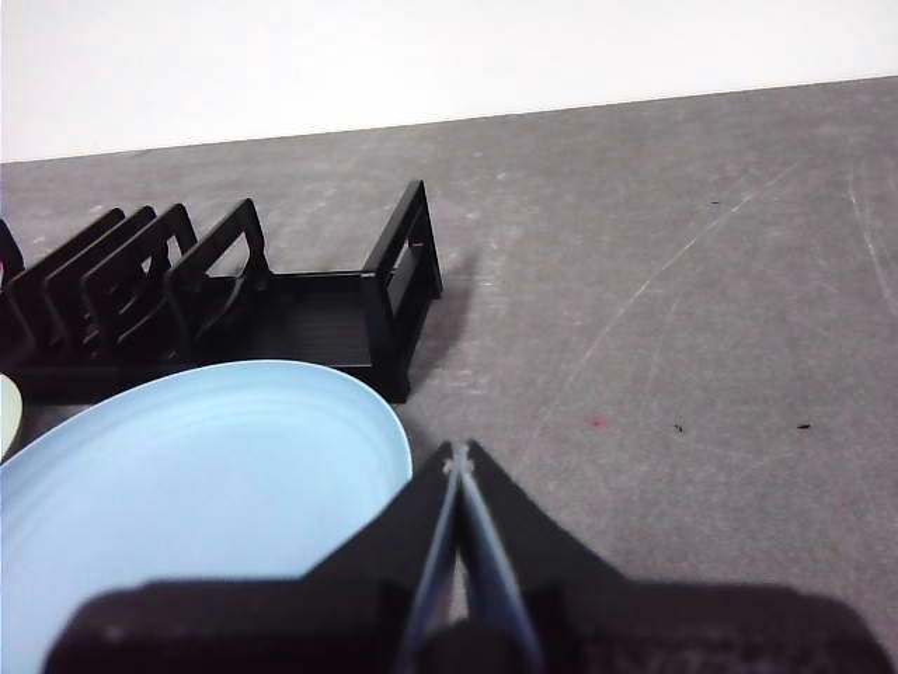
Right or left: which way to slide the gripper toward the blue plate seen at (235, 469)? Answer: left
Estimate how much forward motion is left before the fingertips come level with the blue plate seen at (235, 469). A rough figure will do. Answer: roughly 16 centimeters
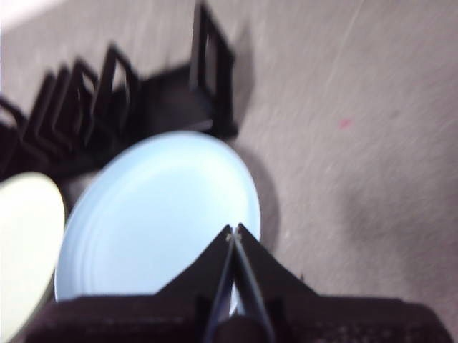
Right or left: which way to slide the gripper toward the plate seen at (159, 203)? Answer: left
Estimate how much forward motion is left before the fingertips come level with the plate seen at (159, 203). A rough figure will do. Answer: roughly 19 centimeters
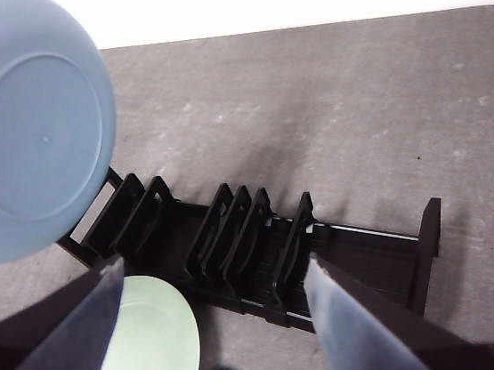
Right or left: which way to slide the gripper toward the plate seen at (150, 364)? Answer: left
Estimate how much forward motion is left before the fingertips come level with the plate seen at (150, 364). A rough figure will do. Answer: roughly 22 centimeters
